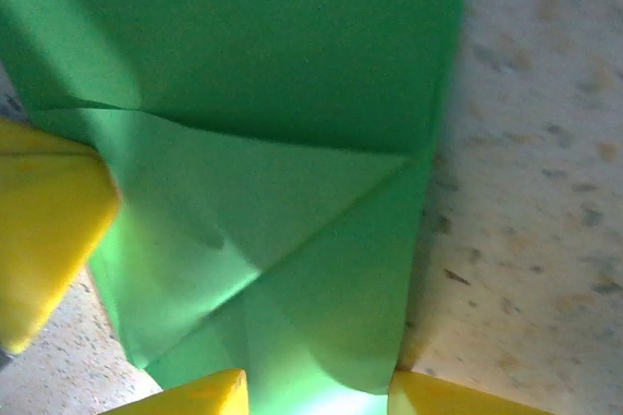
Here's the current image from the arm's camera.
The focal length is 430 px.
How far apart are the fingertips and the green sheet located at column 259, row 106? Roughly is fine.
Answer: about 6 centimeters
